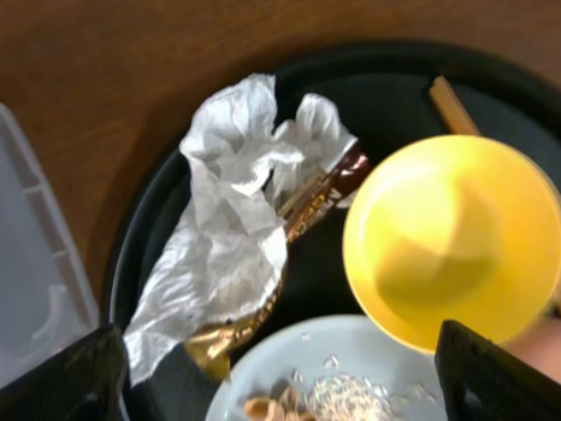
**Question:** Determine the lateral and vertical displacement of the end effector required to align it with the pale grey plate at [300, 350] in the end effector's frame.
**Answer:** 1.1 cm right; 12.6 cm down.

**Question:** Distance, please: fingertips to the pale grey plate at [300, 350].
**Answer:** 17.3 cm.

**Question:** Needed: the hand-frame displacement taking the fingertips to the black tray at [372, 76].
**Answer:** 5.7 cm right; 3.5 cm up; 19.2 cm forward.

